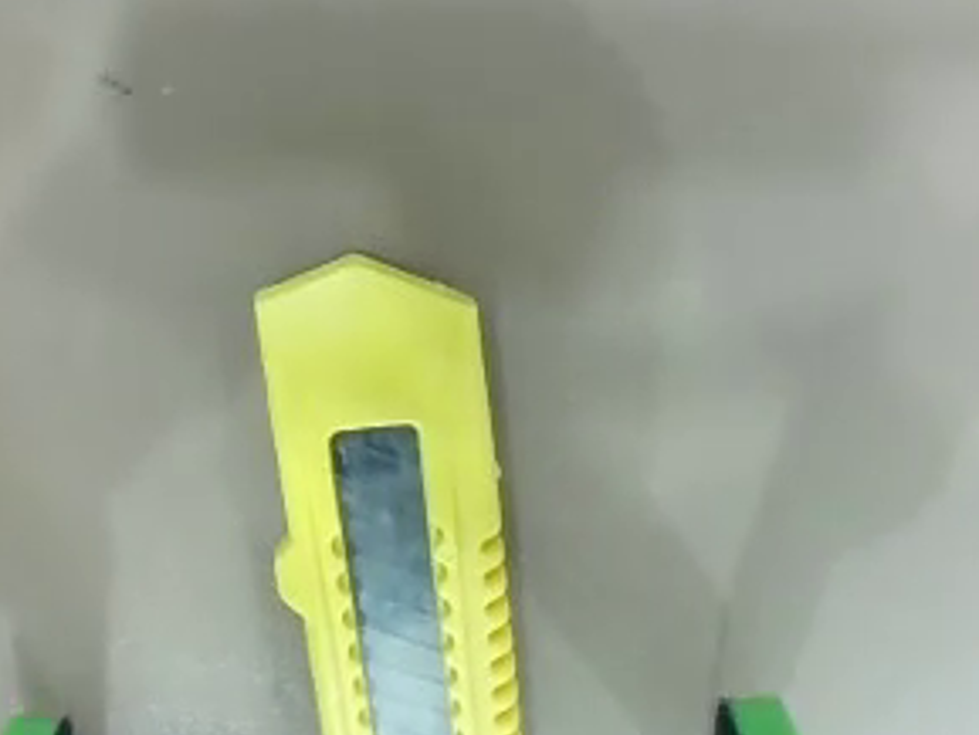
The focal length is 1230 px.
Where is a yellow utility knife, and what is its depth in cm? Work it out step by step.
Location: (394, 584)
Endpoints: (317, 701), (516, 688)
Size in pixels = sqrt((516 - 317)**2 + (701 - 688)**2) = 199 px
Actual size ~ 2.3 cm
Depth = focal length * actual size / size in pixels = 1230 * 2.3 / 199 = 14.2 cm
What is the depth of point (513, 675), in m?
0.142
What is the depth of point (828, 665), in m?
0.151
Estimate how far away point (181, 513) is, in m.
0.140
